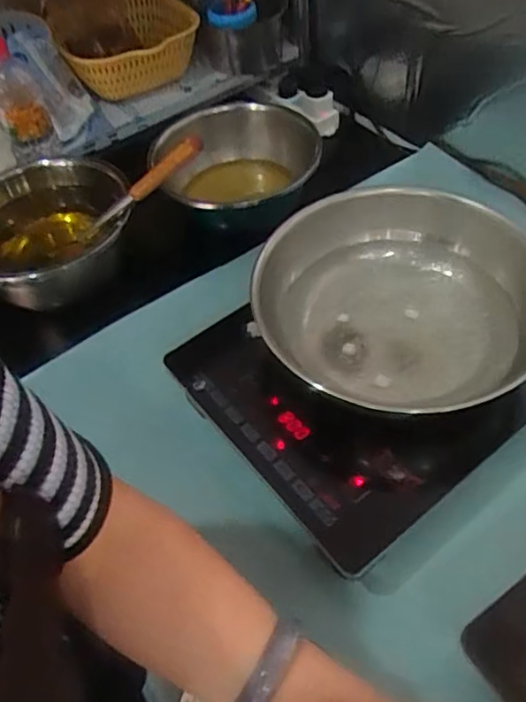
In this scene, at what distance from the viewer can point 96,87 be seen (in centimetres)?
97.8

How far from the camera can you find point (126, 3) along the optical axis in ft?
3.494

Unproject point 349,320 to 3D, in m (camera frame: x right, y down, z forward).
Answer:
(0.099, -0.035, 0.688)

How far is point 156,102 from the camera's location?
1.030 metres

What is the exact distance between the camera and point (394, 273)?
0.725 meters

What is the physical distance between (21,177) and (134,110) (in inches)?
9.76

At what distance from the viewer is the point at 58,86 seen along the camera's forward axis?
3.081 ft

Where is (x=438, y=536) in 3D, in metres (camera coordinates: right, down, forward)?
(0.175, 0.183, 0.601)

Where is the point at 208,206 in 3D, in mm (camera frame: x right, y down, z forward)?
(-76, -200, 835)

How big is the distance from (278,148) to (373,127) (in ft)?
0.701

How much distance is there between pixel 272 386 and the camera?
66.9 cm

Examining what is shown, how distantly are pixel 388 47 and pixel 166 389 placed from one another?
0.710 metres

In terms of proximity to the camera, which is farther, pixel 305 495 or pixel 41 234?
pixel 41 234

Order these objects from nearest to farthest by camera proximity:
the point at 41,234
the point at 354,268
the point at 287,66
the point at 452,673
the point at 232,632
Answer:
the point at 232,632 → the point at 452,673 → the point at 354,268 → the point at 41,234 → the point at 287,66

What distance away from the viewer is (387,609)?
0.584 meters

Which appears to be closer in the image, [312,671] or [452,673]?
[312,671]

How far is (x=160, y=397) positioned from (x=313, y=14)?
0.784 metres

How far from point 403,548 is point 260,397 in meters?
0.210

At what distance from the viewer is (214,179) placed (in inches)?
41.53

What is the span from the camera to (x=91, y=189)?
2.993ft

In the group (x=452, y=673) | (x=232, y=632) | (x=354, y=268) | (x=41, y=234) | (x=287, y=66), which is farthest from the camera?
(x=287, y=66)

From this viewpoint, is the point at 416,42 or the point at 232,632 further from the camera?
the point at 416,42

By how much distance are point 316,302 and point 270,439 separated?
6.82 inches
